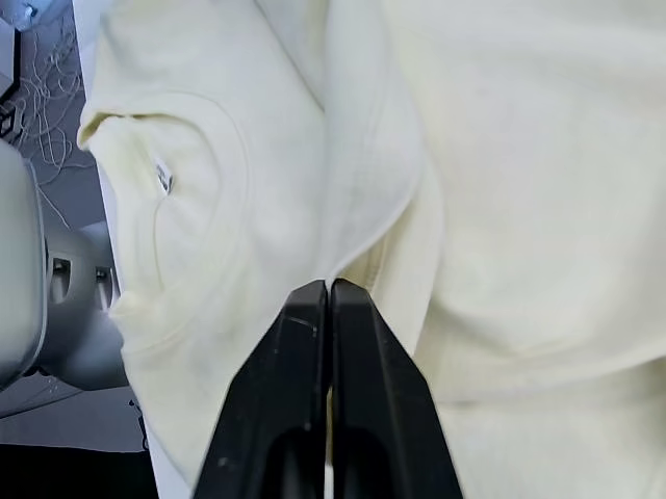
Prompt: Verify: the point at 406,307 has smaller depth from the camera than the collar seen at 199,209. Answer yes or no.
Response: Yes

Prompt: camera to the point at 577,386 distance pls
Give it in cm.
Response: 9.3

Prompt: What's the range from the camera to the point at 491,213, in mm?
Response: 107

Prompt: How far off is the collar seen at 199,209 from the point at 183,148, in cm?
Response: 3.8

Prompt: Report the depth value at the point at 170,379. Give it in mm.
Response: 137

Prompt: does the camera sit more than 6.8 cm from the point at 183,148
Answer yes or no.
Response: Yes

